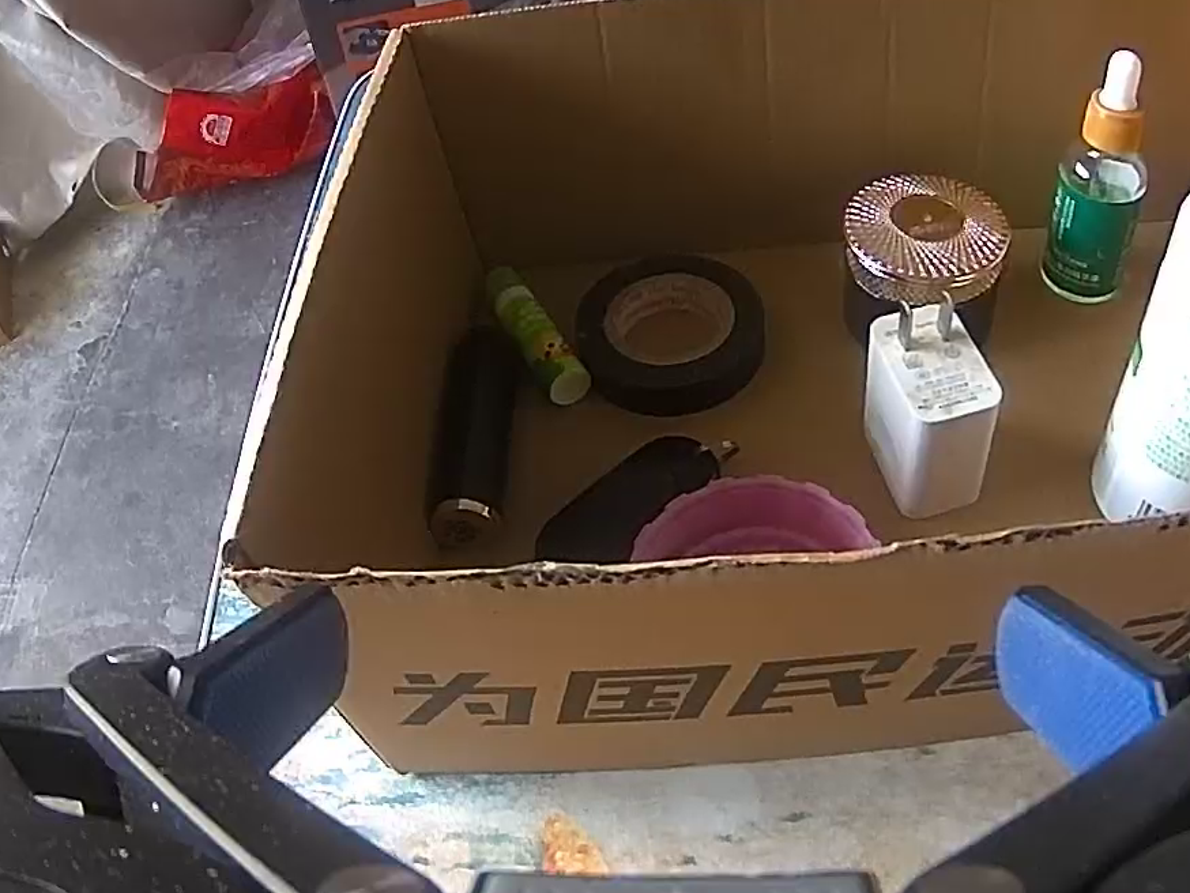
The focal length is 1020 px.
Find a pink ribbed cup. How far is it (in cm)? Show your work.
Position in the image: (754, 520)
Edge pixels: (648, 522), (857, 511)
Apparent span = sqrt((857 - 648)**2 + (522 - 511)**2) = 209 px
Real span ~ 6.2 cm
Distance from the camera = focal length * real span / apparent span = 1020 * 6.2 / 209 = 30.3 cm
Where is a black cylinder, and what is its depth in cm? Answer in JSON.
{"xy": [471, 432], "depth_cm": 33.7}
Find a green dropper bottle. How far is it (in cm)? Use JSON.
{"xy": [1098, 207], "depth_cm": 34.4}
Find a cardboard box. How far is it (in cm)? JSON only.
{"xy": [802, 656], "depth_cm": 21.0}
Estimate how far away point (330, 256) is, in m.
0.257
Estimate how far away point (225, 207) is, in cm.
129.7
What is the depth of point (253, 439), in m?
0.207
